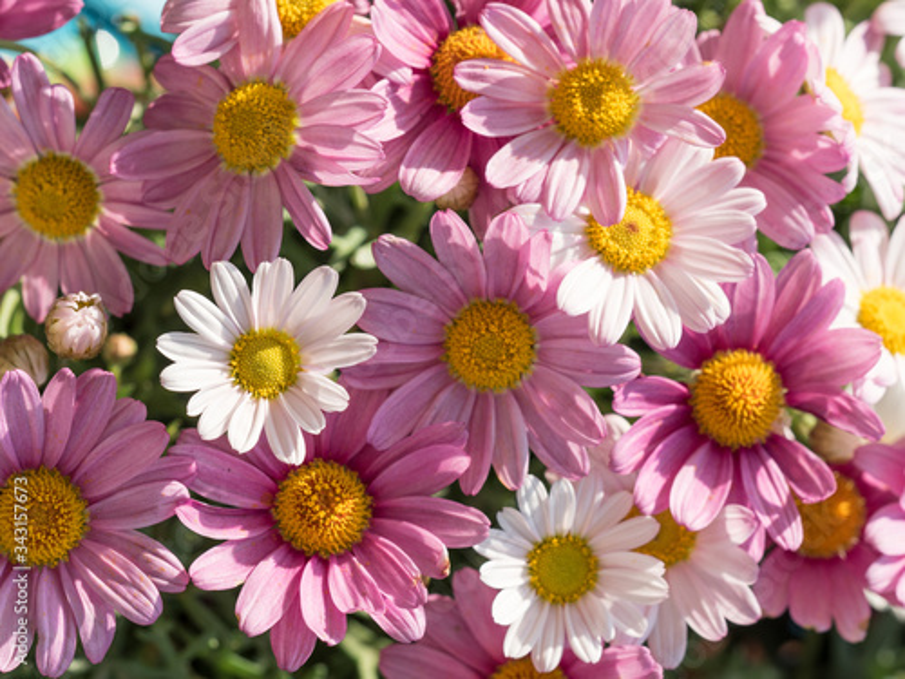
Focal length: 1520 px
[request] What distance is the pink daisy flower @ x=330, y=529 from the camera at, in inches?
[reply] 10.2 in.
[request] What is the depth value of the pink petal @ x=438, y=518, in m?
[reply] 0.256 m.
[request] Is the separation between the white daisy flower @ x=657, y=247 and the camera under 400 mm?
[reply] Yep.
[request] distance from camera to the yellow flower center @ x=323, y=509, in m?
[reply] 0.259 m.
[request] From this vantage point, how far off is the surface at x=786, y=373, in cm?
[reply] 27.3 cm.
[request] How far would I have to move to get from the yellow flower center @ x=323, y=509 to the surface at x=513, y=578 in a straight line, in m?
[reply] 0.035 m.
